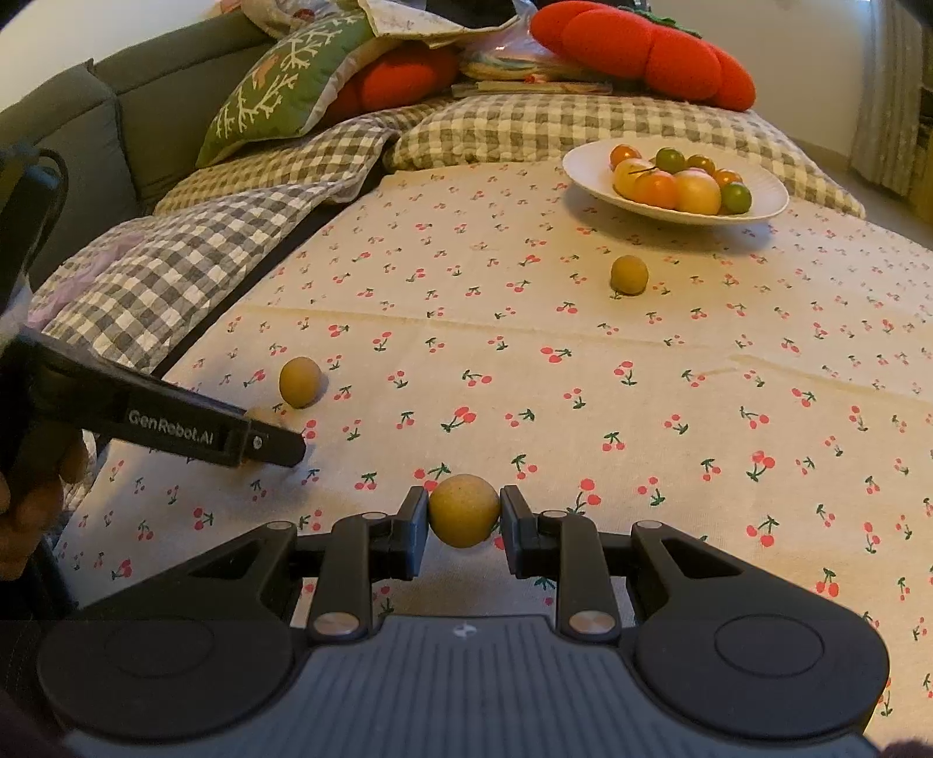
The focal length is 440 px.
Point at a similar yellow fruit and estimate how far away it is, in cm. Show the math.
Pixel: (465, 501)
Edges: (445, 542), (479, 477)
Span in pixels = sqrt((479 - 445)**2 + (542 - 477)**2) = 73 px
Physical span ~ 2.4 cm
Depth = focal length * physical span / span in pixels = 440 * 2.4 / 73 = 14.5 cm
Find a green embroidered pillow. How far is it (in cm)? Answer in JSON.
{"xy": [286, 93], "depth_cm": 47.2}
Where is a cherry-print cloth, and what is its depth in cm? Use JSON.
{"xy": [750, 403], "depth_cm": 19.2}
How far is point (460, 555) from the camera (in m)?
0.167
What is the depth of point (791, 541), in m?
0.138
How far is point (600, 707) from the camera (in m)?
0.040
